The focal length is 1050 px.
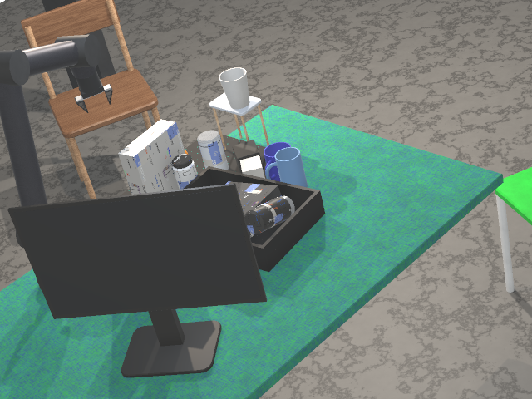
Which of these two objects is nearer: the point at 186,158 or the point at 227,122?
the point at 186,158

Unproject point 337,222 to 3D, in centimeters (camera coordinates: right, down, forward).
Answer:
(18.7, 5.9, 273.2)

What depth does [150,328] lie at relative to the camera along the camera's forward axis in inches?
99.13

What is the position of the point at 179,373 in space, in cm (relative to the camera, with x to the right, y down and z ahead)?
(-19.4, 39.3, 237.2)

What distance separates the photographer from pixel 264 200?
273.9cm

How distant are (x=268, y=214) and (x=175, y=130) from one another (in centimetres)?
43.8

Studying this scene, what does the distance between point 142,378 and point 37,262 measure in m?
0.355

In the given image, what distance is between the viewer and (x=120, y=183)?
16.335ft

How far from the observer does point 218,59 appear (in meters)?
5.869

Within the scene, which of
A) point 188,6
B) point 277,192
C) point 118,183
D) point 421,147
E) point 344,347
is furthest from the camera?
point 188,6

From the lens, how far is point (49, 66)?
2.647 meters

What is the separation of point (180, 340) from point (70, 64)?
803 millimetres

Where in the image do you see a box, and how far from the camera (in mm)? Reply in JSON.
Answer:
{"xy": [153, 159], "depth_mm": 2876}

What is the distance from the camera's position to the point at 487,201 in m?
4.247

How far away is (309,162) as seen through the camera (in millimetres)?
3002

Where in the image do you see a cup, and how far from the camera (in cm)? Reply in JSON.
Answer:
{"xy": [235, 87], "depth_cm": 296.7}

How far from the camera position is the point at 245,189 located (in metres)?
2.817

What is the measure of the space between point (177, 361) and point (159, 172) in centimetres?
67.8

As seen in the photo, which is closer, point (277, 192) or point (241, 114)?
point (277, 192)
